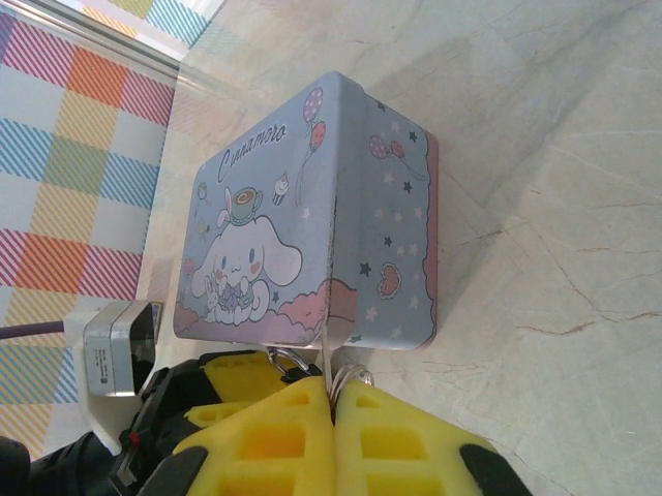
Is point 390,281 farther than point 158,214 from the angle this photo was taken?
No

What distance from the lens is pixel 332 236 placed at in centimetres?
15.9

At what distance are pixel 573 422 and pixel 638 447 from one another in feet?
0.065

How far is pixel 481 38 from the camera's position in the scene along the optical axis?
22.1 centimetres

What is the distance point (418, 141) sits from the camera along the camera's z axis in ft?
0.693

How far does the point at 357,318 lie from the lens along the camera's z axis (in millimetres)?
162

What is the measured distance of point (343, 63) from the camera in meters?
0.322

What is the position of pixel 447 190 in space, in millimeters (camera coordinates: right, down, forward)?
(65, -32, 218)

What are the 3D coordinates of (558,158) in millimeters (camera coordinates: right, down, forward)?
(101, -39, 175)

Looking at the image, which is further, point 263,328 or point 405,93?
point 405,93

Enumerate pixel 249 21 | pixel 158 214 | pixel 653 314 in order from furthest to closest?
1. pixel 158 214
2. pixel 249 21
3. pixel 653 314

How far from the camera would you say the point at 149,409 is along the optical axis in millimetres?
234

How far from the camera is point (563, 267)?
0.165 m

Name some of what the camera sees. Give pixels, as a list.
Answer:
- thin grey key (328, 362)

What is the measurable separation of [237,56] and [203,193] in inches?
12.53

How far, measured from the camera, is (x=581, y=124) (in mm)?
170

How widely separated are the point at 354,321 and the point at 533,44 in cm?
16.0

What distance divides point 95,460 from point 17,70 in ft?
2.334
